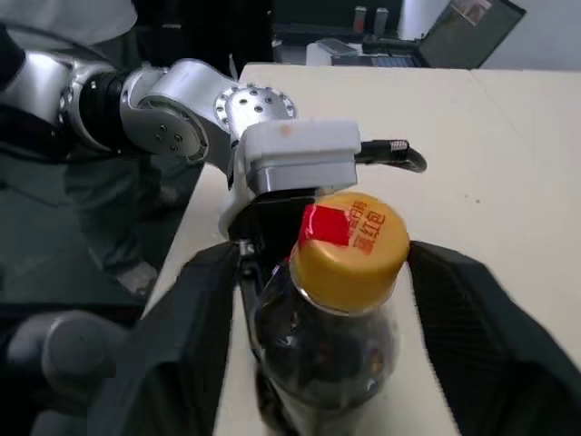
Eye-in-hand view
Estimate how far the yellow cap at pixel [349, 246] lies from the surface at [42, 133] in the physical scene. Tell me briefly.
Going straight from the surface at [42, 133] to the yellow cap at pixel [349, 246] covers 257mm.
Depth to the yellow cap at pixel [349, 246], please. Tell me briefly.
The camera sees the yellow cap at pixel [349, 246] at a depth of 87mm.
How far does the camera sit from the surface at [324, 241]? Tell me briefly.
The surface at [324, 241] is at a depth of 88mm.
